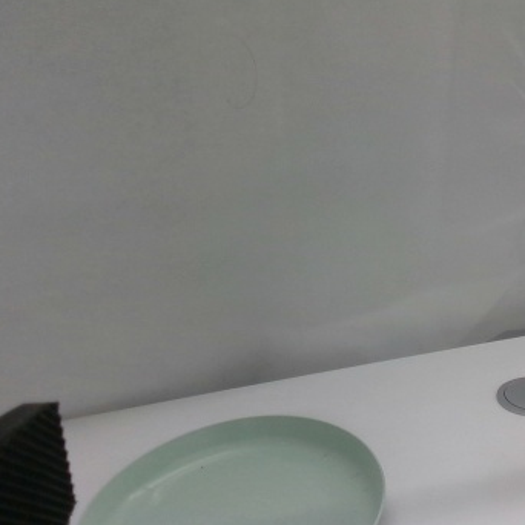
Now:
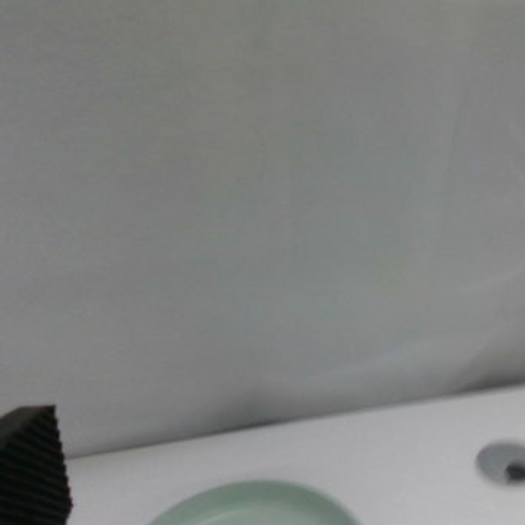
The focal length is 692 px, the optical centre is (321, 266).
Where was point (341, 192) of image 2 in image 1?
[338, 119]
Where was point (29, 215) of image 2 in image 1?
[15, 146]
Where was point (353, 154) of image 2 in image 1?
[349, 76]
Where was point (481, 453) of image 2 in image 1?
[501, 390]
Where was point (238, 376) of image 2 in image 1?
[240, 327]
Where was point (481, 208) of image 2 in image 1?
[486, 136]
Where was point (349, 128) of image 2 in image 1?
[342, 47]
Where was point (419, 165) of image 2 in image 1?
[419, 88]
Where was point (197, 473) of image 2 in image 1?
[196, 423]
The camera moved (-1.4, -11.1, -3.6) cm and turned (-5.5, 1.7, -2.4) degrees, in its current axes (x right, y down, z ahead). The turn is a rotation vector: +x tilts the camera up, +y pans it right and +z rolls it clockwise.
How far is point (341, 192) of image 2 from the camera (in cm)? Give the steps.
In image 1: (338, 119)
Lens distortion: small
Corrected for the turn = (338, 119) rotated by (5.5, -1.7, 2.4) degrees = (325, 48)
Parallax in y = 48 - 192 = -144 px
Pixels from centre = 48 - 266 = -218 px
Depth = (focal length · move down - pixels from centre · move ahead) / parallax = (692 · (-11.1) - (-218) · (-3.6)) / (-144) = (-7681.2 - 784.8) / (-144) = -8466 / (-144) = 58.8 cm
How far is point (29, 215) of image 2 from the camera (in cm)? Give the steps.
In image 1: (15, 146)
Lens distortion: small
Corrected for the turn = (15, 146) rotated by (5.5, -1.7, 2.4) degrees = (-10, 60)
Parallax in y = 60 - 215 = -155 px
Pixels from centre = 60 - 266 = -206 px
Depth = (focal length · move down - pixels from centre · move ahead) / parallax = (692 · (-11.1) - (-206) · (-3.6)) / (-155) = (-7681.2 - 741.6) / (-155) = -8422.8 / (-155) = 54.3 cm
